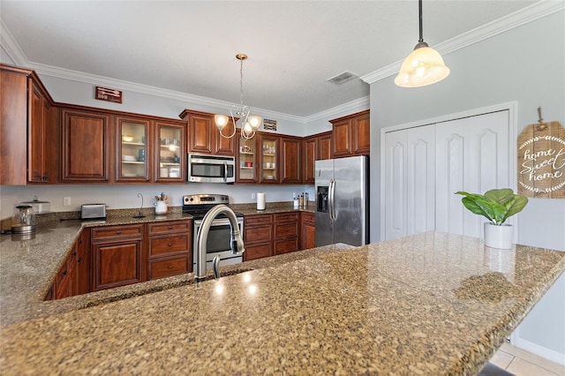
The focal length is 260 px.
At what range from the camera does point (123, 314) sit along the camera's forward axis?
0.62 meters

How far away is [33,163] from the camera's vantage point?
2.22 meters

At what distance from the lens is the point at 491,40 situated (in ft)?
7.55

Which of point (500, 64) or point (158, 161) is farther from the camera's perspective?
point (158, 161)

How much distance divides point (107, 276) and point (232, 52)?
2.88 metres

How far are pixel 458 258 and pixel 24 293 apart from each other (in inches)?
72.2

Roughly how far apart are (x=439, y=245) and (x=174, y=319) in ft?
4.28

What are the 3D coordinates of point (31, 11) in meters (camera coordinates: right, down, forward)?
(-2.04, -1.44, 2.07)

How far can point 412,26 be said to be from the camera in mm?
2260

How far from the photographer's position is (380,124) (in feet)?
10.5

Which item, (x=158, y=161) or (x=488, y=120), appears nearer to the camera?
(x=488, y=120)

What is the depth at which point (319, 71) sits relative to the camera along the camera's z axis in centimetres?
313

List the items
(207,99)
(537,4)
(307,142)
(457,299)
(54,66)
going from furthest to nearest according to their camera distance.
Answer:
1. (307,142)
2. (207,99)
3. (54,66)
4. (537,4)
5. (457,299)

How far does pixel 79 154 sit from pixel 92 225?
90 centimetres

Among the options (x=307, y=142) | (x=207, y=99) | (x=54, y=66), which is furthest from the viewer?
(x=307, y=142)

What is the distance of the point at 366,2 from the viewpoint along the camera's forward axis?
1.97m

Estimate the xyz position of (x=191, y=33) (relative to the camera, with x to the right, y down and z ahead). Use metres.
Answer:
(-0.85, -1.44, 2.38)

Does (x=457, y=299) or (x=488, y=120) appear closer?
(x=457, y=299)

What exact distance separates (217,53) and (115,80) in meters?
1.69

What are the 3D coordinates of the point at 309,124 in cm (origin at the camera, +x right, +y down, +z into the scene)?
(57, -134, 536)

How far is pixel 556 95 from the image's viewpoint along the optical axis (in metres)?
1.96

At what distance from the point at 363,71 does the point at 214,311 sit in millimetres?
3265

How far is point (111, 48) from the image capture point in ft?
8.56
